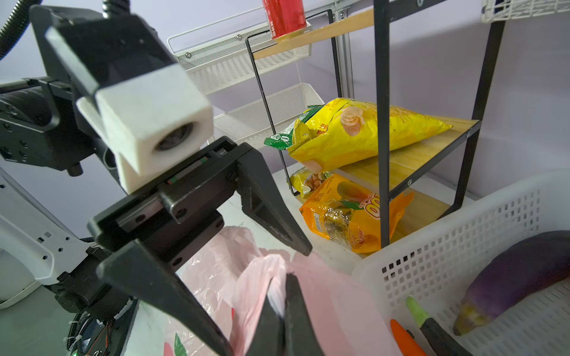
The gripper's remaining advance to be level with the red cola can is 0.335 meters.
The lateral offset of the eggplant @ (505, 275) from the gripper fingertips is 0.282 meters right.
To line the gripper up with the red cola can, it should move 0.012 meters right and 0.156 meters up.
The gripper's remaining advance to be level with the eggplant @ (505, 275) is 0.104 meters.
